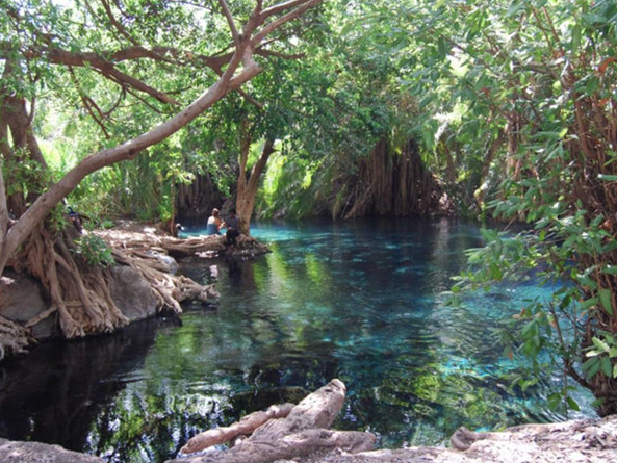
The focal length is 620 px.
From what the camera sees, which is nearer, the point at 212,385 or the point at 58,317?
the point at 212,385

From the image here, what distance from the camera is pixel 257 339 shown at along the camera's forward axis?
30.5 ft

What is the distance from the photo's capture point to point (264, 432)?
430cm

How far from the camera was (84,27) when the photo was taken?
397 inches

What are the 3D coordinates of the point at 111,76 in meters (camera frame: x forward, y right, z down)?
(10.07, -3.17, -2.50)

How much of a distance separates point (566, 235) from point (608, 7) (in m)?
1.49

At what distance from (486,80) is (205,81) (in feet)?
29.1

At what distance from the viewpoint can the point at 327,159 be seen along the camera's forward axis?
24399mm

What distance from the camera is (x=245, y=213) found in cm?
1917

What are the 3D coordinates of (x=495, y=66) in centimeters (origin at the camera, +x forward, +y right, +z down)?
(435, 132, -116)

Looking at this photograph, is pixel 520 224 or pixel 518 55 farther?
pixel 520 224

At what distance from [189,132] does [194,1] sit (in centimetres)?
422

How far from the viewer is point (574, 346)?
179 inches

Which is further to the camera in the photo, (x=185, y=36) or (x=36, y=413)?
(x=185, y=36)

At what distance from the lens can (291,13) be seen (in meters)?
8.43

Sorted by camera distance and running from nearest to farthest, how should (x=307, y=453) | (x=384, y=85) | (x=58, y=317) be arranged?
(x=307, y=453) → (x=58, y=317) → (x=384, y=85)

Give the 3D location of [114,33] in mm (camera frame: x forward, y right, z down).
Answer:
(10372, -3215, -3286)

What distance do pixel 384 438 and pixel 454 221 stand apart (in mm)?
19423

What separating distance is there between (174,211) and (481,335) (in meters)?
12.9

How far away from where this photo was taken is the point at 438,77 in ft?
13.4

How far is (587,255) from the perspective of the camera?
4255mm

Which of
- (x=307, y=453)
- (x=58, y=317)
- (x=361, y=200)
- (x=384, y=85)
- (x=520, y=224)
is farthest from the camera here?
(x=361, y=200)

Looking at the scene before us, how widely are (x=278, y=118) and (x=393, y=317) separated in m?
4.60
